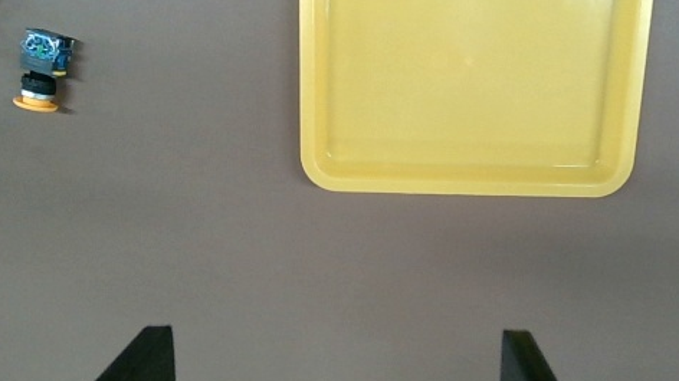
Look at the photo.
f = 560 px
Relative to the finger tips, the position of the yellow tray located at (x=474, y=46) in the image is higher.
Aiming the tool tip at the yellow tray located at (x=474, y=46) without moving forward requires 10.9 cm to the right and 10.6 cm up.
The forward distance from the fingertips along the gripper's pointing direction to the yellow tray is 41.2 cm.
